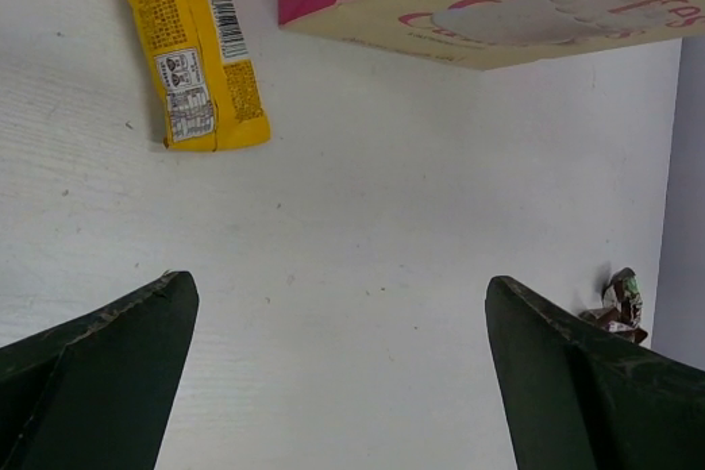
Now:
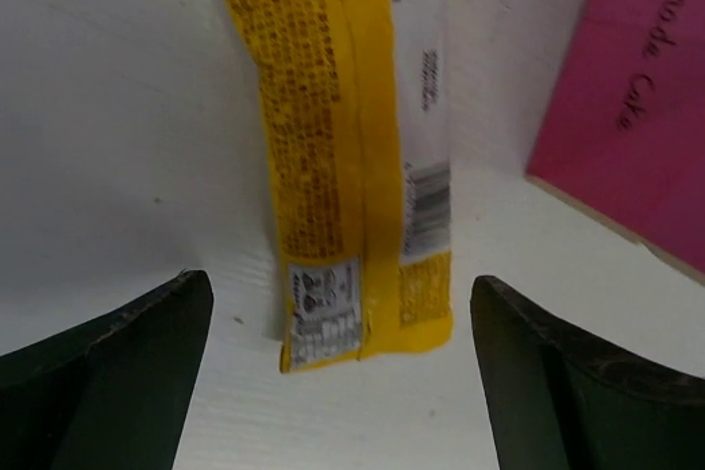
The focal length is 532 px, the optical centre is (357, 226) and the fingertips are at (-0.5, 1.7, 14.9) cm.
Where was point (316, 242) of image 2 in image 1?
[170, 33]
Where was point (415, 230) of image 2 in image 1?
[225, 40]
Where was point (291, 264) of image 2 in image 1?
[157, 56]
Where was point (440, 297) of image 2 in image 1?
[254, 98]
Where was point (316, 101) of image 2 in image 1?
out of view
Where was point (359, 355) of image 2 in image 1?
[216, 135]
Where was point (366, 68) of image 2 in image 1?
out of view
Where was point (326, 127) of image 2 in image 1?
out of view
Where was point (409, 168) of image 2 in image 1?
out of view
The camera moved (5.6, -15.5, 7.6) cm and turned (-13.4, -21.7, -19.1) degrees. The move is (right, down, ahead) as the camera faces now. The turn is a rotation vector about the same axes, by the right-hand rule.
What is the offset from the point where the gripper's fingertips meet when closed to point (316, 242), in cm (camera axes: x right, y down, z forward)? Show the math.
In image 1: (170, 33)
Lens distortion: small
Without the rotation = (170, 33) rotated by (13.4, 21.7, 19.1) degrees = (467, -135)
Parallax in y = -135 − 242 = -377 px
Pixels from centre = -135 − 226 = -361 px
Depth = (focal length × move down − pixels from centre × move ahead) ÷ parallax = (532 × (-15.5) − (-361) × 7.6) ÷ (-377) = (-8246 − (-2743.6)) ÷ (-377) = -5502.4 ÷ (-377) = 14.6 cm
Right of the camera = (x − centre x) × depth ÷ focal length = (316 − 357) × 14.6 ÷ 532 = -1.1 cm
Down from the camera = (y − centre y) × depth ÷ focal length = (242 − 226) × 14.6 ÷ 532 = 0.4 cm
From the fingertips = (right, down, depth) − fingertips = (-1.1, 0.4, 14.6) − (-0.5, 1.7, 14.9) = (-0.6, -1.3, -0.3) cm
Between the fingers? maybe
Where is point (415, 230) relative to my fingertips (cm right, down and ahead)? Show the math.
In image 1: (225, 40)
Lens distortion: small
Without the rotation = (225, 40) rotated by (13.4, 21.7, 19.1) degrees = (523, -118)
Parallax in y = -118 − 230 = -348 px
Pixels from centre = -118 − 226 = -344 px
Depth = (focal length × move down − pixels from centre × move ahead) ÷ parallax = (532 × (-15.5) − (-344) × 7.6) ÷ (-348) = (-8246 − (-2614.4)) ÷ (-348) = -5631.6 ÷ (-348) = 16.2 cm
Right of the camera = (x − centre x) × depth ÷ focal length = (415 − 357) × 16.2 ÷ 532 = 1.8 cm
Down from the camera = (y − centre y) × depth ÷ focal length = (230 − 226) × 16.2 ÷ 532 = 0.1 cm
From the fingertips = (right, down, depth) − fingertips = (1.8, 0.1, 16.2) − (-0.5, 1.7, 14.9) = (2.3, -1.6, 1.3) cm
Between the fingers? no
